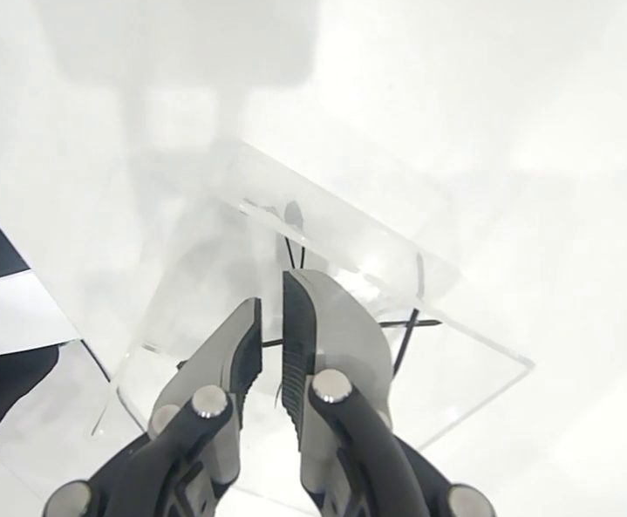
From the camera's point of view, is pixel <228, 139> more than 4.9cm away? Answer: yes
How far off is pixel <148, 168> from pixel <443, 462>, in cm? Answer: That's roughly 18.8cm.
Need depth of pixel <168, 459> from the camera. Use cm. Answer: Roughly 6.8cm.
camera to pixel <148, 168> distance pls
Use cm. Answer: The camera is 11.5cm from pixel <148, 168>.
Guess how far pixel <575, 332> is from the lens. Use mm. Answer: 156mm.
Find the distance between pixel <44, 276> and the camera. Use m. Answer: 0.128m, roughly.
